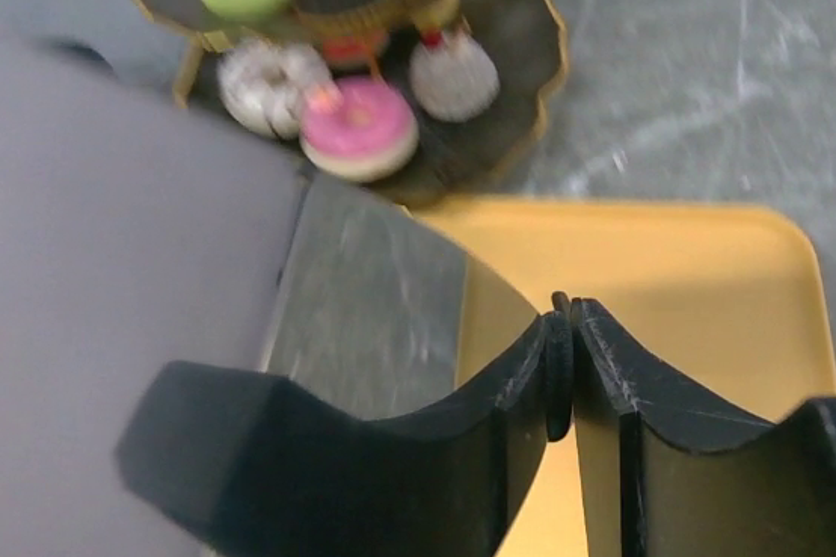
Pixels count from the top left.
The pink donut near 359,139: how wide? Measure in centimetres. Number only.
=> 6.6
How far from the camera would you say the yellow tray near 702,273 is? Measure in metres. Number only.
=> 0.364
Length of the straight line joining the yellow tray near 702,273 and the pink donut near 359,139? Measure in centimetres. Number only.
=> 21.2
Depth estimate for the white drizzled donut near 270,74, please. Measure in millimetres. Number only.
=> 418
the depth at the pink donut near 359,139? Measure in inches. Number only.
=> 15.2
